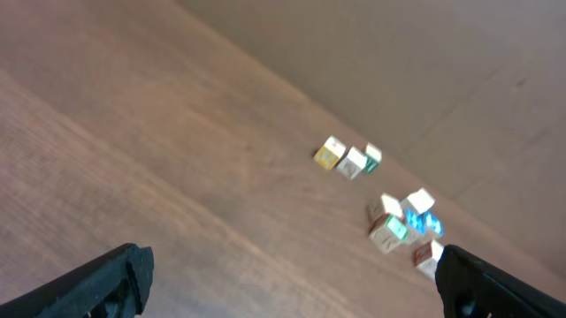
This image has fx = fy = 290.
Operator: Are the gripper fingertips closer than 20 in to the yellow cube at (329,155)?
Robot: yes
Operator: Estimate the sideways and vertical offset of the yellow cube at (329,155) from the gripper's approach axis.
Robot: right: 2.6 in / down: 4.0 in
